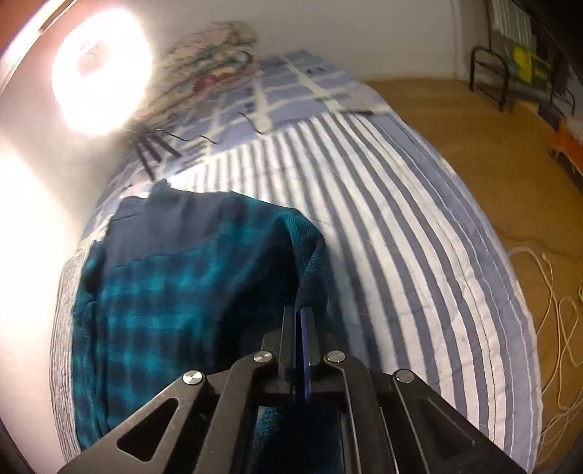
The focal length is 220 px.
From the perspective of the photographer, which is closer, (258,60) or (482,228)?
(482,228)

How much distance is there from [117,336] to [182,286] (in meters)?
0.15

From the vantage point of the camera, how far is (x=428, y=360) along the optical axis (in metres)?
0.15

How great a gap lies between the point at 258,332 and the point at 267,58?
1.08m

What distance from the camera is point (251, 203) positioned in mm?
272

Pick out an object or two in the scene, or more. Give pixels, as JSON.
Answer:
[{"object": "bright lamp", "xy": [102, 69]}, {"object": "patterned pillow", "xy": [211, 54]}]

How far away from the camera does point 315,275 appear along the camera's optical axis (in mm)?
158

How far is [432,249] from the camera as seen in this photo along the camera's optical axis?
191mm

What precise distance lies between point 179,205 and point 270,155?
6.56 inches

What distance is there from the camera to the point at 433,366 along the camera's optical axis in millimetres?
141

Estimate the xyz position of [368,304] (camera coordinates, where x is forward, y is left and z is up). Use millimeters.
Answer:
(184, -67, -49)

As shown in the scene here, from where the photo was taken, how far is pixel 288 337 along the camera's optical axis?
91 millimetres

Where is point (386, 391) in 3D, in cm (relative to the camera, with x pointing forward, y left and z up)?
(6.2, -3.3, -5.0)

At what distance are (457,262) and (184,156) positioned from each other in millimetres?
571

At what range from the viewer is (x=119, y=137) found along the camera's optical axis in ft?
2.38

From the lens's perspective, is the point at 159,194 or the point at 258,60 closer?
the point at 159,194

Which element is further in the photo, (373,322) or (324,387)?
(373,322)

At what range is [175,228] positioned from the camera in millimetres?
297
